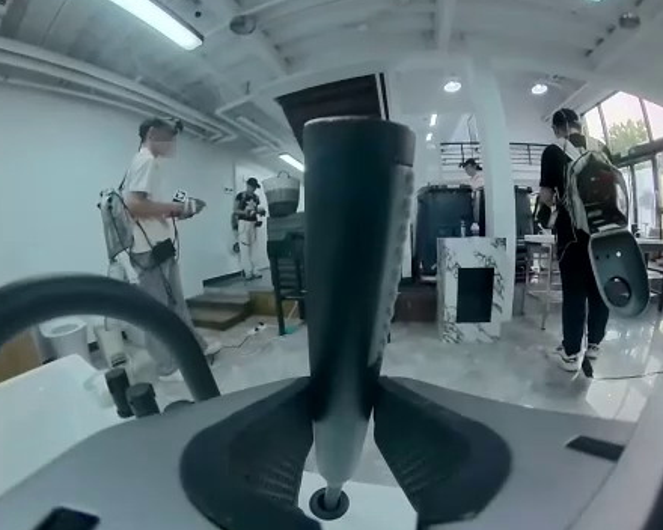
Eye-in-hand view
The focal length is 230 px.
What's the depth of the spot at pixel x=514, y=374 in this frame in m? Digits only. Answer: 1.39
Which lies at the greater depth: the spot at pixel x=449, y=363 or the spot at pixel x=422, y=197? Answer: spot at pixel x=422, y=197
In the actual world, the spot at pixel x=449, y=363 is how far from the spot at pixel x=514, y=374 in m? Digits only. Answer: 0.53
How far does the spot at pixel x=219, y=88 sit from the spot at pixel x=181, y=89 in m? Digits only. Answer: 0.65
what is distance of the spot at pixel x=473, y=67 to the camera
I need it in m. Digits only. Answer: 2.10
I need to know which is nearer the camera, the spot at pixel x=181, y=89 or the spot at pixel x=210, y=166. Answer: spot at pixel x=181, y=89
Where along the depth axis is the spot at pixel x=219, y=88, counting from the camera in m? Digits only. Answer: 2.94
